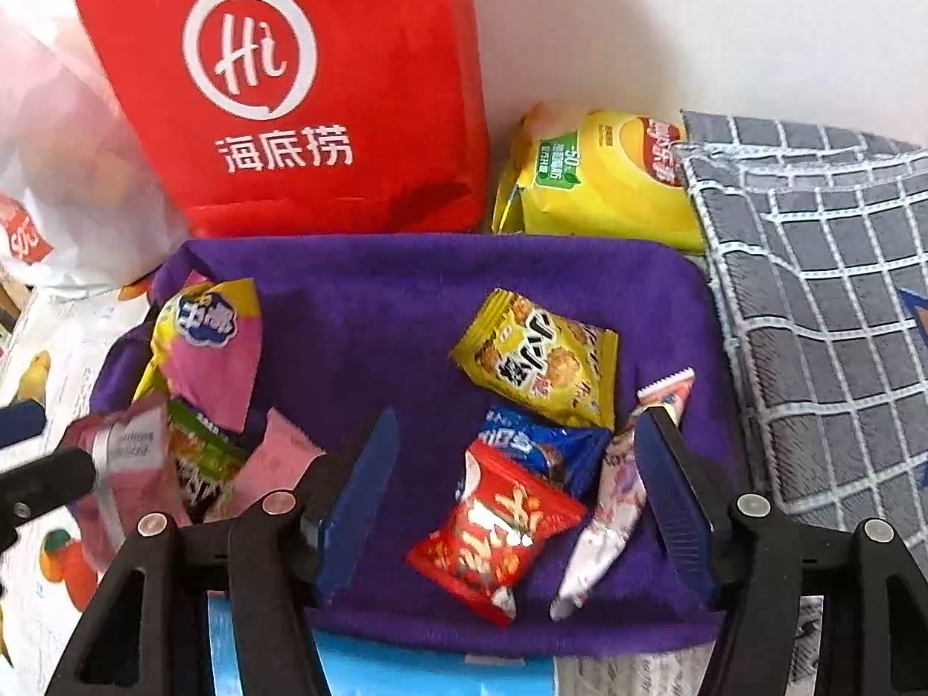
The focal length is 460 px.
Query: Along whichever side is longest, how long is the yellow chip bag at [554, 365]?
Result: I'd guess 7.6cm.
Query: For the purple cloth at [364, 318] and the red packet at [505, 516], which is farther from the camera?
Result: I think the purple cloth.
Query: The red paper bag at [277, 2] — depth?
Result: 15.9cm from the camera.
